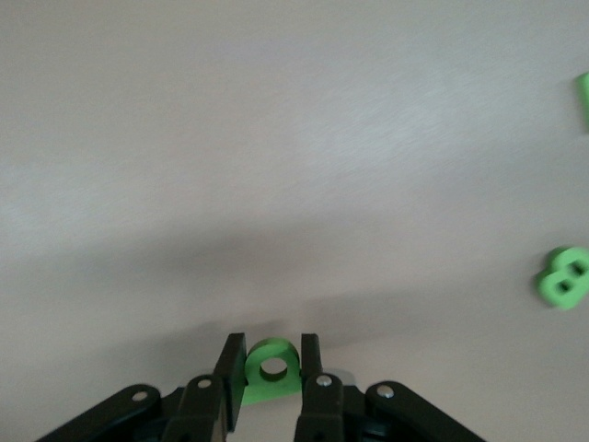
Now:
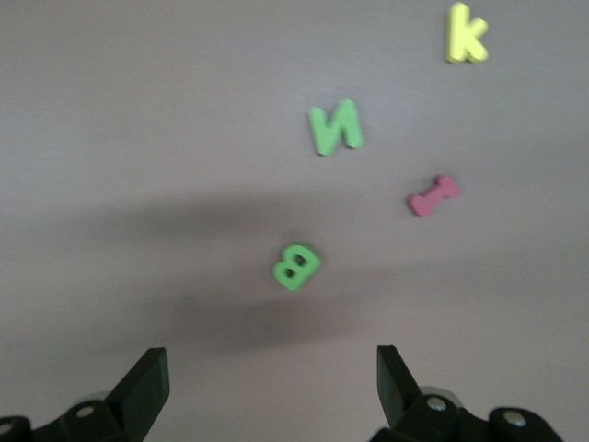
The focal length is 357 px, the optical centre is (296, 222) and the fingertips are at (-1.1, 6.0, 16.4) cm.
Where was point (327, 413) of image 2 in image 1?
out of view
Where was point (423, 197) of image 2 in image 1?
out of view
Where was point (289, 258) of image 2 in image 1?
[563, 267]
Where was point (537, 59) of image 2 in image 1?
out of view
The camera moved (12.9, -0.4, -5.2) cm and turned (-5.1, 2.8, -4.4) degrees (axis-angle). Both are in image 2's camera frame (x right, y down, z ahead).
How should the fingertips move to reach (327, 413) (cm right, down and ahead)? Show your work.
In image 1: out of view, so can't triangulate
Depth by eye ~ 28.0 cm
Right of the camera = (x - centre x) * depth / focal length = (327 - 296) * 28.0 / 357 = 2.4 cm
Down from the camera = (y - centre y) * depth / focal length = (413 - 222) * 28.0 / 357 = 15.0 cm
Offset = (right, down, depth) - fingertips = (2.4, 15.0, 28.0) - (-1.1, 6.0, 16.4) = (3.5, 9.0, 11.6) cm
Is that point where the fingertips would close? no
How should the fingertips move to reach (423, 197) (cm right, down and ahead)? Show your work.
In image 1: out of view, so can't triangulate
Depth by eye ~ 24.3 cm
Right of the camera = (x - centre x) * depth / focal length = (423 - 296) * 24.3 / 357 = 8.6 cm
Down from the camera = (y - centre y) * depth / focal length = (197 - 222) * 24.3 / 357 = -1.7 cm
Offset = (right, down, depth) - fingertips = (8.6, -1.7, 24.3) - (-1.1, 6.0, 16.4) = (9.7, -7.7, 7.9) cm
Is that point where the fingertips would close? no
